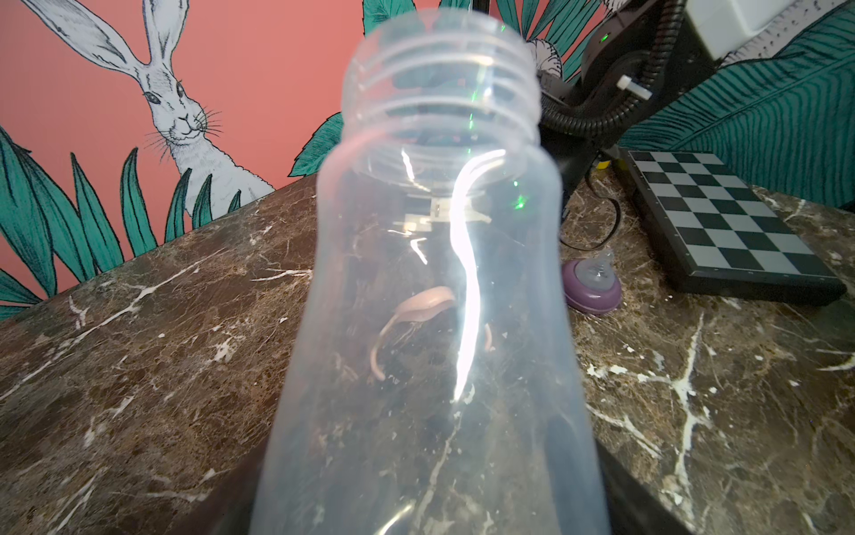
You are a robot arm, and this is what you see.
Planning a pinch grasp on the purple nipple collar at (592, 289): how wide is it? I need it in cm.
5.9cm
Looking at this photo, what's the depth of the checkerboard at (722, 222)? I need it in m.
0.377m
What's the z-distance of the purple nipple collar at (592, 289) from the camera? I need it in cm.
32.2cm
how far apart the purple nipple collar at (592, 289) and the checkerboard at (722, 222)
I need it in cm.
21.7cm
